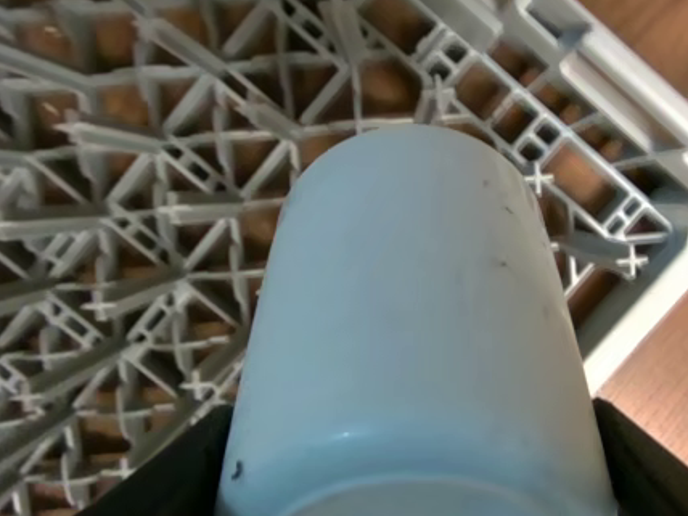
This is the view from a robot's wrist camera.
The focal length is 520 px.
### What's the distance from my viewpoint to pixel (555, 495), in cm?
7

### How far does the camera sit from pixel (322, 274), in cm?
9

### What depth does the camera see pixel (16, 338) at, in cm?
32

